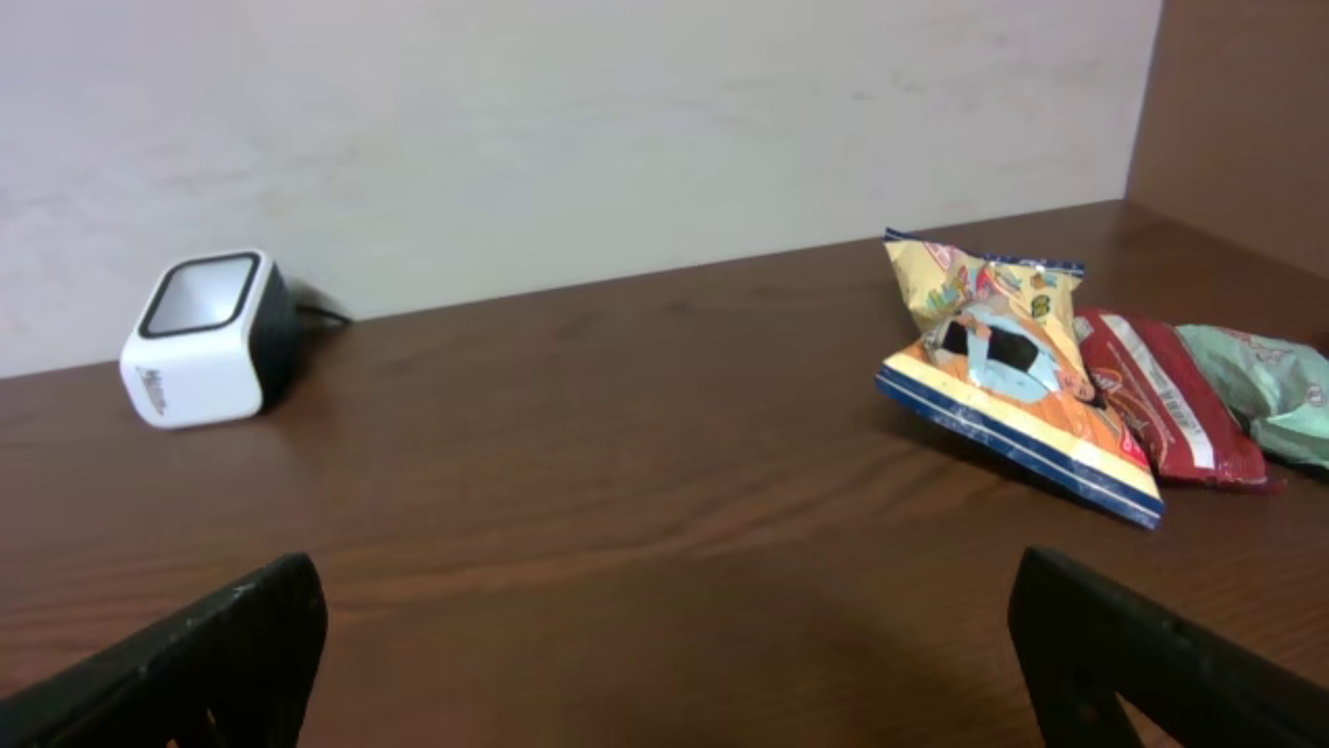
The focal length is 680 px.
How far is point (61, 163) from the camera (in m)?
0.508
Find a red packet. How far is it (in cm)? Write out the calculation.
Pixel: (1157, 395)
Edges: (1100, 310), (1223, 485)
Size in the image = √((1223 − 1100)² + (485 − 310)²) = 214 px
Physical size ≈ 11.9 cm
Depth = focal length × physical size / size in the image = 680 × 11.9 / 214 = 37.8 cm
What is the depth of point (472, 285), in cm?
60.4
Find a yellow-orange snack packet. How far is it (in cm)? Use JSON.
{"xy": [1006, 364], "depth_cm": 33.4}
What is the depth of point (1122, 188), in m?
0.651
